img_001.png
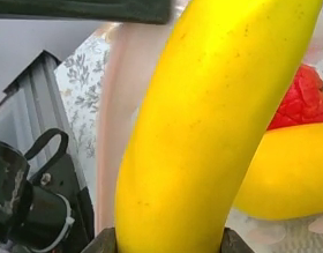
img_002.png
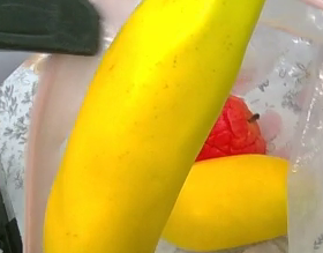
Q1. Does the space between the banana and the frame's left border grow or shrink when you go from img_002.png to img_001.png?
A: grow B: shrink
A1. A: grow

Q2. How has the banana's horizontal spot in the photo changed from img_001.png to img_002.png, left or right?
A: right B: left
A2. B: left

